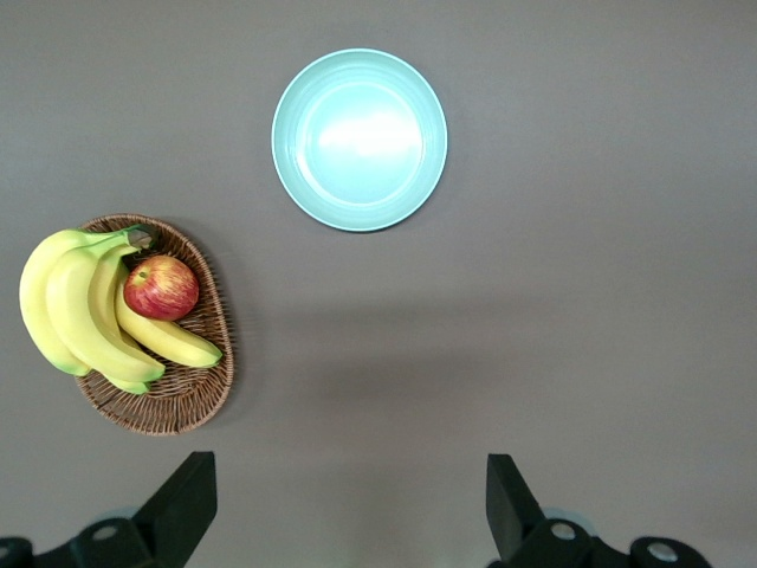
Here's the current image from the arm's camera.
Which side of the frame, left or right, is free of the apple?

right

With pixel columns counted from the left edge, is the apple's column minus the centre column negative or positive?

negative

